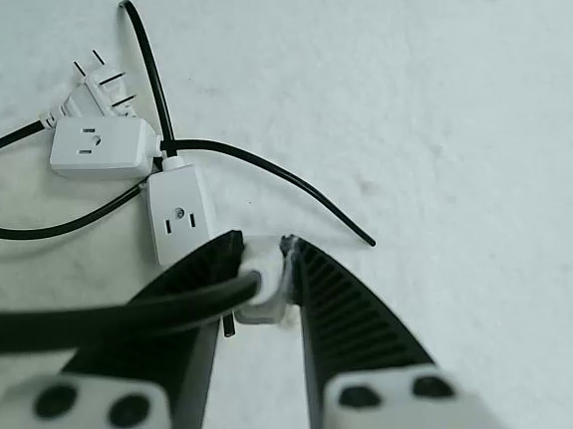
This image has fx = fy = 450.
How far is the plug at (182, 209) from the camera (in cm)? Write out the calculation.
Real span ≈ 3.0 cm
Edges: (150, 214), (211, 205)
Span in the image = √((211 - 150)² + (214 - 205)²) = 62 px
Distance from the camera = focal length × real span / span in the image = 450 × 3.0 / 62 = 21.8 cm
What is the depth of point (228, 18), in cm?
28.6
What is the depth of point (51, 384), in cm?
7.6
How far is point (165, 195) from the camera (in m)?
0.222
